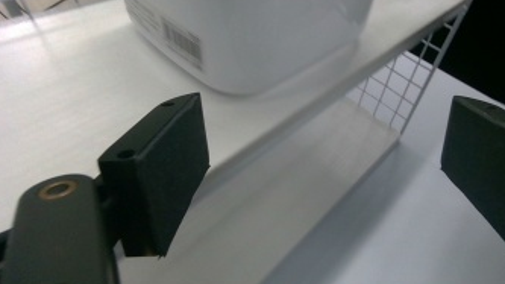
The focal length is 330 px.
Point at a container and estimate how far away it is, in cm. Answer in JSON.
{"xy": [247, 8], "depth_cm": 12.4}
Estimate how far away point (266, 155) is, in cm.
36.9
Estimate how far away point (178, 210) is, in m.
0.085
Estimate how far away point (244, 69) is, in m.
0.145
